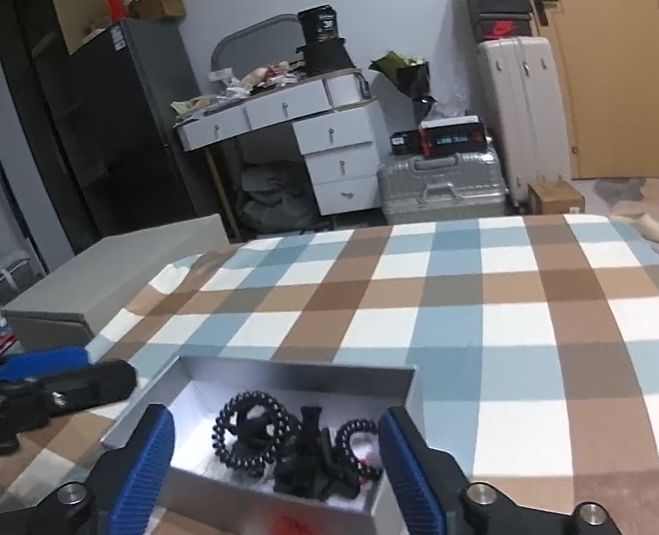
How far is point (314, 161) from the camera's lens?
5.856 ft

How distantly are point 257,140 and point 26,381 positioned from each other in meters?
2.265

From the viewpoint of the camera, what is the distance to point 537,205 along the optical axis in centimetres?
132.8

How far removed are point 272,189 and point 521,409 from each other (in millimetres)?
1932

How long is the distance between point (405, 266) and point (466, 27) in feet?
5.934

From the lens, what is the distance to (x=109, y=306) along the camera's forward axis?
524mm

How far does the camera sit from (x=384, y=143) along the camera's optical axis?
71.20 inches

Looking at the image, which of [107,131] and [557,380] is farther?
[107,131]

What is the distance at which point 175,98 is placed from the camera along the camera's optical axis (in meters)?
1.987

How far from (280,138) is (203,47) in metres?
0.756

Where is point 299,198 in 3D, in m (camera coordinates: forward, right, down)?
(2.030, -0.146, -0.349)

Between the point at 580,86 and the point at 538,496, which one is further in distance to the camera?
the point at 580,86

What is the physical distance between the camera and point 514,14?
1.285m

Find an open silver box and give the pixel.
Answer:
[301,376]

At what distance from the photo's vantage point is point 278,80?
1720 mm

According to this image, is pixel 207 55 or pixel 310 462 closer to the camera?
pixel 310 462

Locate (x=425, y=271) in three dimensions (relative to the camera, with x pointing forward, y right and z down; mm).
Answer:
(448, 108, 3)

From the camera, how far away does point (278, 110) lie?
1686 mm
